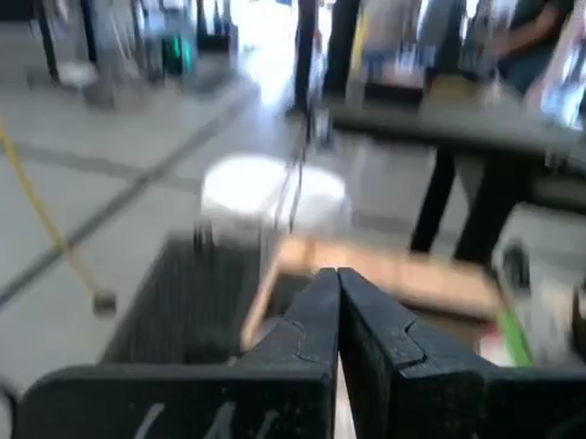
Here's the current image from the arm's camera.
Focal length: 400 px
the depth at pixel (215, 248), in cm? 100.7cm
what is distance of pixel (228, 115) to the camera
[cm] 360.5cm
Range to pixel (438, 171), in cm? 125.5cm
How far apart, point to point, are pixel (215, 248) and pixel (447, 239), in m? 1.472m
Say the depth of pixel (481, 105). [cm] 85.6cm
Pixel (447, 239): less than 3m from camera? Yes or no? Yes
